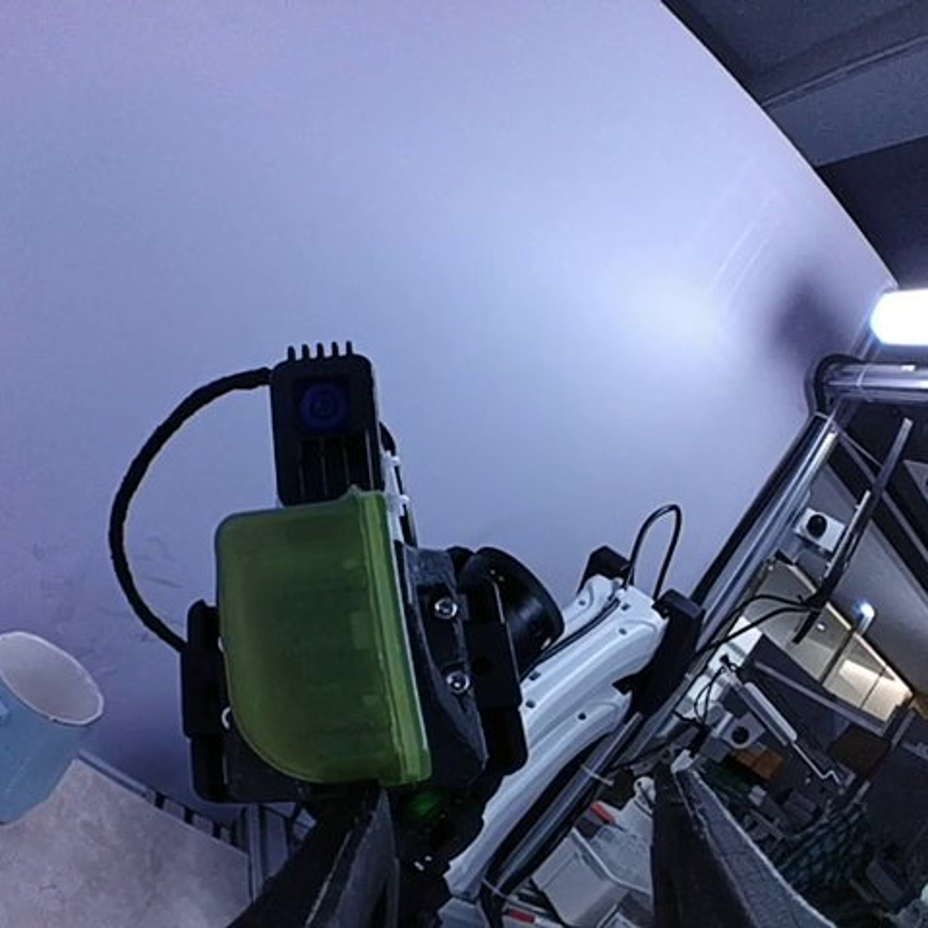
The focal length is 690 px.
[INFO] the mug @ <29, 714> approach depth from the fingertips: 148 mm
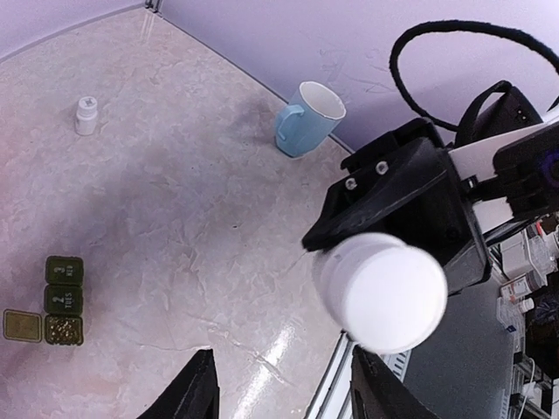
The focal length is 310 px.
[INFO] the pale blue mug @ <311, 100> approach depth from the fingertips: 426 mm
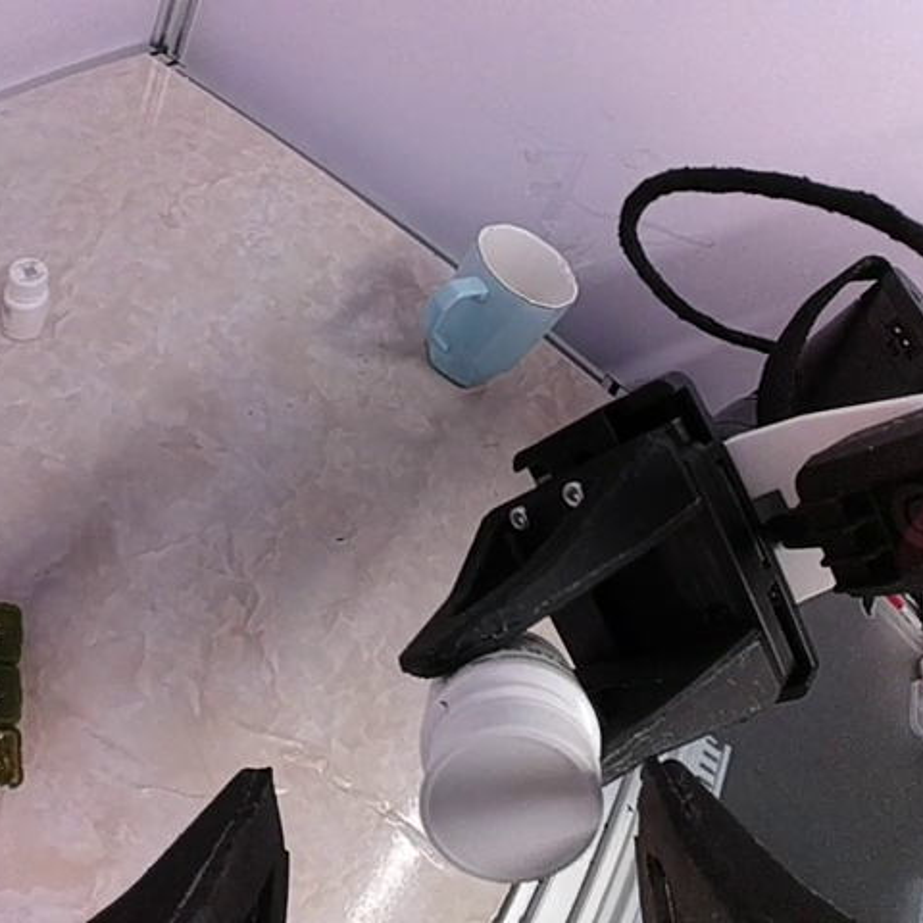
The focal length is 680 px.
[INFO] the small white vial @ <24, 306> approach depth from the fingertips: 296 mm
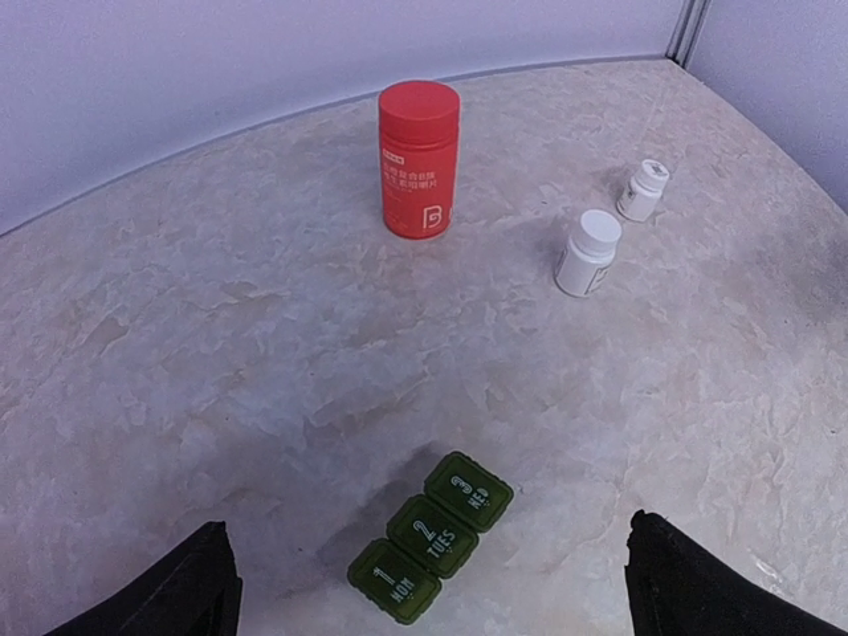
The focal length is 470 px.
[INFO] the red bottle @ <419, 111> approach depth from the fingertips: 227 mm
